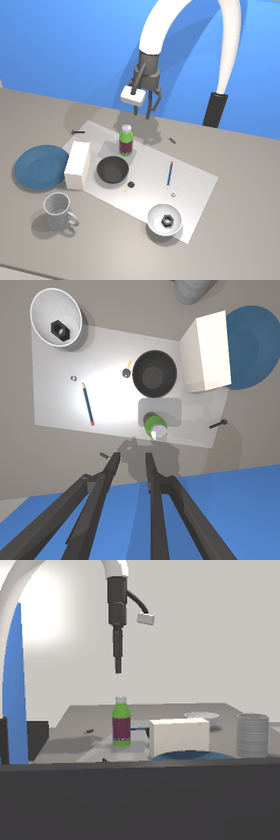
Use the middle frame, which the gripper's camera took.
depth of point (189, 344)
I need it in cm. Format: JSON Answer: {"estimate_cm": 23.8}
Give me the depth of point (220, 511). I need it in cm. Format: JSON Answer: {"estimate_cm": 41.7}
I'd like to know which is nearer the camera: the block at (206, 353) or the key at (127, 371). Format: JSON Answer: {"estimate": "block"}
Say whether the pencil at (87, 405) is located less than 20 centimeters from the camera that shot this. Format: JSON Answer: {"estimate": false}
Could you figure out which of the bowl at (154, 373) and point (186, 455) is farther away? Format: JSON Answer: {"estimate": "point (186, 455)"}
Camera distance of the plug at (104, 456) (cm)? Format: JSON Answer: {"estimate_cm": 33.3}
